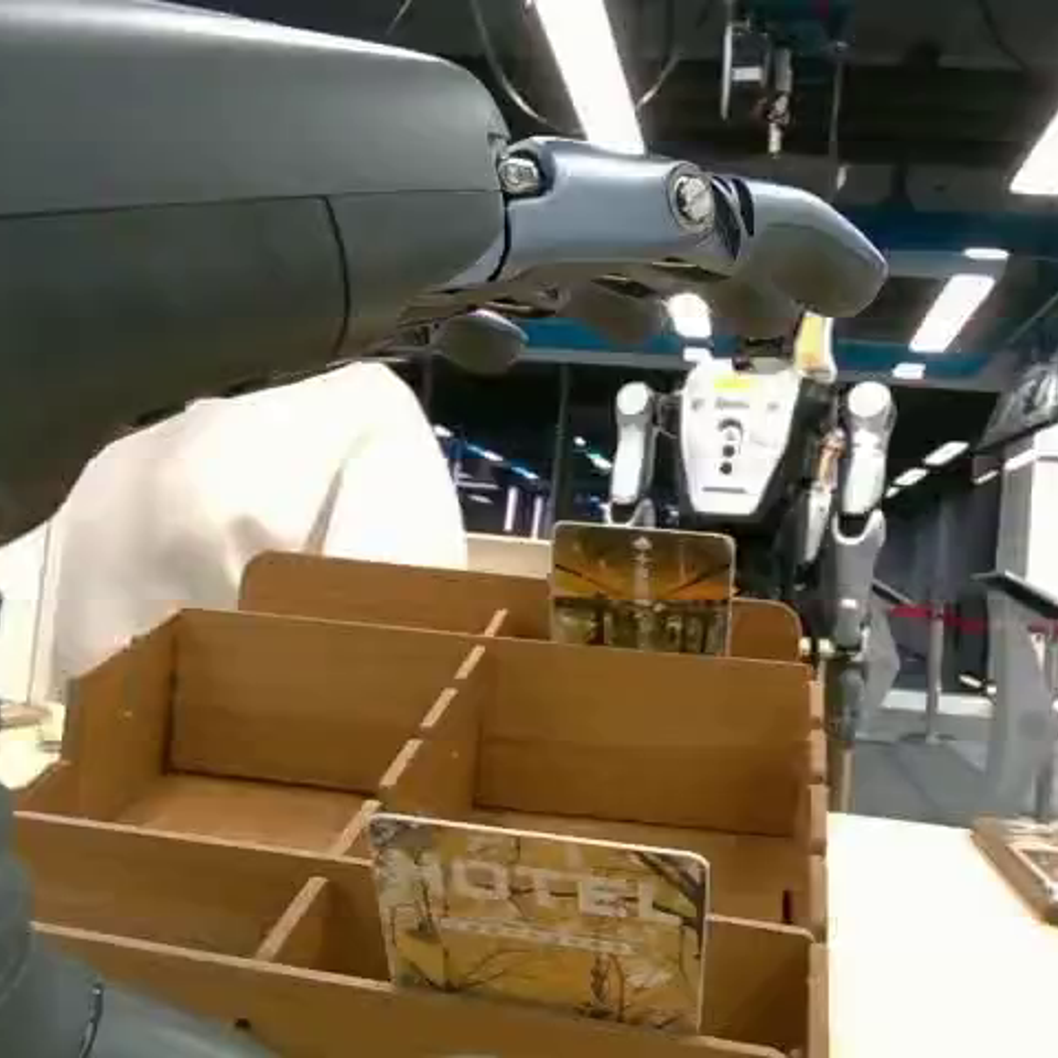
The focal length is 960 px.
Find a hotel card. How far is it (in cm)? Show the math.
Pixel: (541, 918)
Edges: (378, 903), (704, 945)
Size in pixels = √((704 - 378)² + (945 - 903)²) = 329 px
True size ≈ 5.3 cm
Depth = focal length · true size / size in pixels = 960 · 5.3 / 329 = 15.5 cm
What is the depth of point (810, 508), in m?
2.511
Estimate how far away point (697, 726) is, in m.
0.276
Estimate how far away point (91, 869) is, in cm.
18.9
